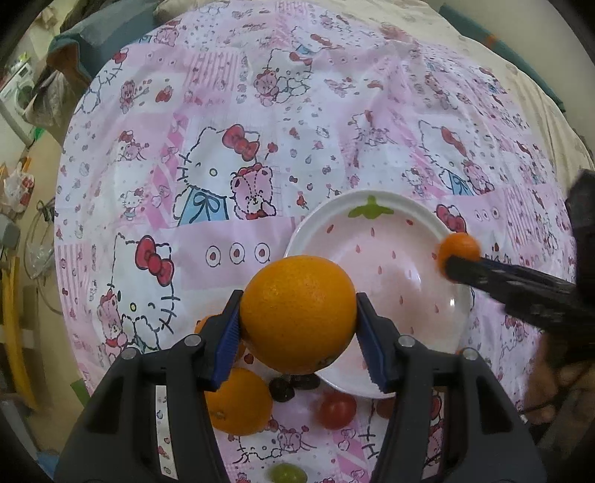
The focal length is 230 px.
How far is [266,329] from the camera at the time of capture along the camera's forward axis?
3.48 inches

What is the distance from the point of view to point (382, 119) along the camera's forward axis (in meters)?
0.28

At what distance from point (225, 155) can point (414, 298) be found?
0.25 metres

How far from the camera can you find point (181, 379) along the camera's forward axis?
54mm

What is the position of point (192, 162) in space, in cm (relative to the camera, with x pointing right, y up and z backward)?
(-11.6, 8.3, -22.2)

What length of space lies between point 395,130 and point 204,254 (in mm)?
292

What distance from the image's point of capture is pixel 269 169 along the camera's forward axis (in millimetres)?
228

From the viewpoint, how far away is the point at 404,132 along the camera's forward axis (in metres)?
0.28

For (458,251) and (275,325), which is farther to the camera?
(458,251)

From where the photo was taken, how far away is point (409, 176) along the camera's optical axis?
0.832ft

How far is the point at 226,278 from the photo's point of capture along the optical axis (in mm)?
191

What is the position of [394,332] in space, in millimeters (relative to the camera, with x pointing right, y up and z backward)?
(38, -38, -82)

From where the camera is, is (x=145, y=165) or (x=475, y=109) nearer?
(x=145, y=165)

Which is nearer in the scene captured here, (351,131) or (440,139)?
(351,131)

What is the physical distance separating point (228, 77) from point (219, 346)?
0.37 m

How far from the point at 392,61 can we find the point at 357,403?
21.26 inches

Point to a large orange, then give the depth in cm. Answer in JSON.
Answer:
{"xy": [298, 314], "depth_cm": 8.8}

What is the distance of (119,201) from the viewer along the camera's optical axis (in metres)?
0.18
